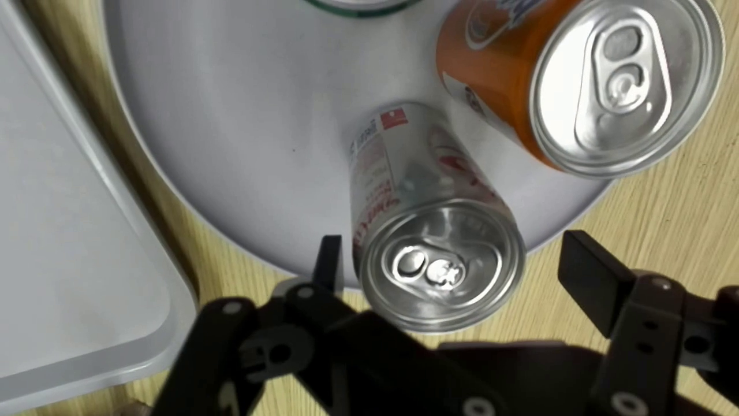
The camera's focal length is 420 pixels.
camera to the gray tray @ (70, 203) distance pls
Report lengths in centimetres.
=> Looks like 22.8 centimetres.
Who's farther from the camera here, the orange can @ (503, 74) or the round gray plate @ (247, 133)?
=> I'd go with the round gray plate.
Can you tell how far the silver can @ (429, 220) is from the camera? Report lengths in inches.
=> Close to 5.0 inches.
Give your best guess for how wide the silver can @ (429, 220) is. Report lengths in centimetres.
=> Looks like 5.3 centimetres.
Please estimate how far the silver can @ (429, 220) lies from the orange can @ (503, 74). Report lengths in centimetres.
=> It's about 4.9 centimetres.
